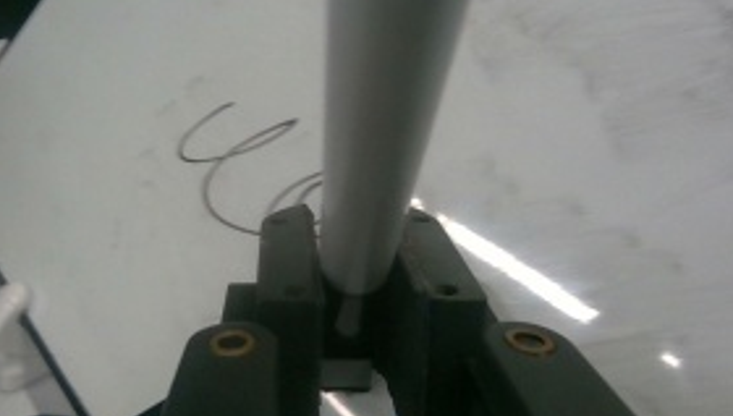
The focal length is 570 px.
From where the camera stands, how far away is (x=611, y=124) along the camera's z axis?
11.5 cm

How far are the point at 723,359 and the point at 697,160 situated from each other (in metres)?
0.03

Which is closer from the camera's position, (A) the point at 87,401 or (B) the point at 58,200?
(A) the point at 87,401

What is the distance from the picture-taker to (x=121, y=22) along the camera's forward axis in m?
0.20

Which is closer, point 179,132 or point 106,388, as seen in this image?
point 106,388

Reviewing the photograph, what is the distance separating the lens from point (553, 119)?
0.12 meters

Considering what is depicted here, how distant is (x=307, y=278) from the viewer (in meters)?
0.08

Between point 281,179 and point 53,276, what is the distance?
0.08 metres

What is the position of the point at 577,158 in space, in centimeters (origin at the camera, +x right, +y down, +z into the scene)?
(4.0, -0.9, 11.5)

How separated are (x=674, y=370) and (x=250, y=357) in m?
0.07

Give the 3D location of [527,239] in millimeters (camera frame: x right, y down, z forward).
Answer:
(30, 6, 113)

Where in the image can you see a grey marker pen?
[388,77]

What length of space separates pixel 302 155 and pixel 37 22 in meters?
0.16

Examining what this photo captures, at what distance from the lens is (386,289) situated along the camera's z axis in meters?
0.09

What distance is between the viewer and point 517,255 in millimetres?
113

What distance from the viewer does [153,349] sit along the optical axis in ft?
0.46

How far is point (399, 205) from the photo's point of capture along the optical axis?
0.236 feet
